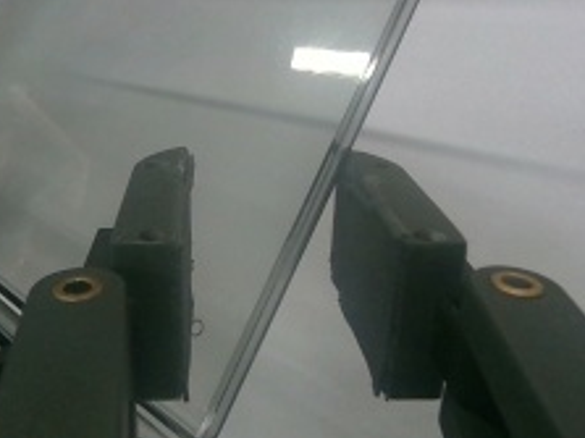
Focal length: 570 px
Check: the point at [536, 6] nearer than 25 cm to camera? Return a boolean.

True

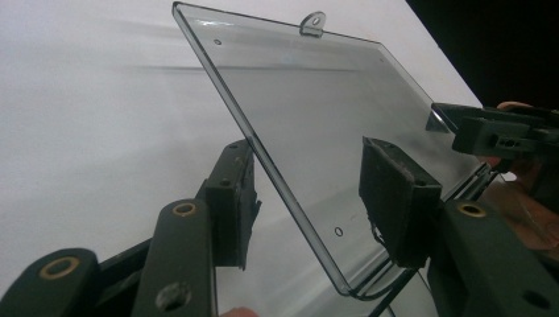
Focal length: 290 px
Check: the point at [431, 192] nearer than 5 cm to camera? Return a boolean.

False

